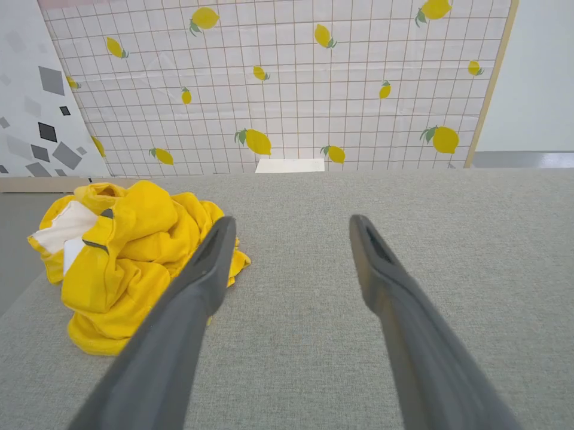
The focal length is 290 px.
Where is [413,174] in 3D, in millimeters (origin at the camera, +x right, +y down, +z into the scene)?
(185, -60, 431)

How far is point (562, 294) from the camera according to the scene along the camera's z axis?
0.795 ft

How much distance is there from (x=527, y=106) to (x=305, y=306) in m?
1.188

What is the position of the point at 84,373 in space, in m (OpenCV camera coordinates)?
(-0.158, 0.124, 0.223)

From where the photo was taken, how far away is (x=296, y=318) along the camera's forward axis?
24.5cm

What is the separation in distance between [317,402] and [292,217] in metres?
0.198

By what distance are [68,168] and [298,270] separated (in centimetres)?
115.9

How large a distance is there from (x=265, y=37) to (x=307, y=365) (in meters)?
0.807

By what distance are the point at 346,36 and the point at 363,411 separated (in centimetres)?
82.6

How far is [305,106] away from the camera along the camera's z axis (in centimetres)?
86.9

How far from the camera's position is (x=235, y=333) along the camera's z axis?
0.238 metres

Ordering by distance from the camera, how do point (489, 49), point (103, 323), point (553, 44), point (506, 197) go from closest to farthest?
point (103, 323), point (506, 197), point (489, 49), point (553, 44)

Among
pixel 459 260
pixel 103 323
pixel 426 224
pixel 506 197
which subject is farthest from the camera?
pixel 506 197

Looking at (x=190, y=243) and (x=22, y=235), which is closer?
(x=190, y=243)

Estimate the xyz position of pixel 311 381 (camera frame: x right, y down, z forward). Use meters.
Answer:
(0.017, 0.116, 0.207)

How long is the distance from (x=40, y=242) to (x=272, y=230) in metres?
0.225

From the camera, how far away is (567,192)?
0.368m

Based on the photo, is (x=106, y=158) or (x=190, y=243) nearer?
(x=190, y=243)

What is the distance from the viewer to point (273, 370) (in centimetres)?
21.4

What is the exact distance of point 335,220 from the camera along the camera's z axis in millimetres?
342

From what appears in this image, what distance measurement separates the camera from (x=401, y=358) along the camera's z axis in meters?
0.070

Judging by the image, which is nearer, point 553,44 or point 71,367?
point 71,367

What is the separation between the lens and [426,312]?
0.072 m
